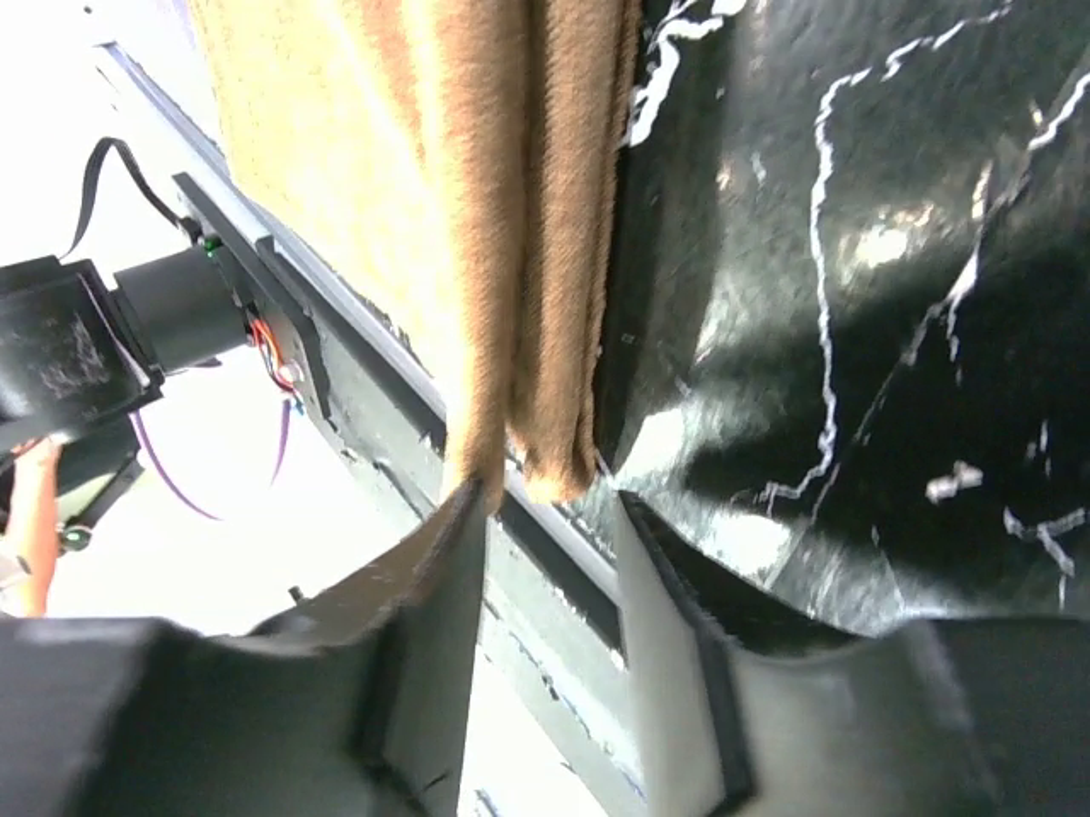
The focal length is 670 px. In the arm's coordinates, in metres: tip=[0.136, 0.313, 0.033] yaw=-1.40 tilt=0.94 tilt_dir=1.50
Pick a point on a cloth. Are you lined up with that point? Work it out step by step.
Cloth: at (452, 217)
Where the gripper would land if lowered vertically: (621, 459)
Offset right in the picture ≈ -0.024 m
Offset up in the picture ≈ 0.059 m
Picture right, in the arm's axes = (cos(yaw), sin(yaw)) = (cos(-1.40), sin(-1.40)) = (0.170, -0.985)
Picture up, in the arm's axes = (-sin(yaw), cos(yaw)) = (0.985, 0.170)
Move = offset right * picture right + offset up * picture up = -0.024 * (0.170, -0.985) + 0.059 * (0.985, 0.170) = (0.054, 0.034) m
Target = tip + move = (0.136, 0.313) + (0.054, 0.034) = (0.190, 0.347) m
Length of the move = sqrt(0.054^2 + 0.034^2) = 0.064 m
Lined up (within 0.02 m)? 0.064 >= 0.02, so no
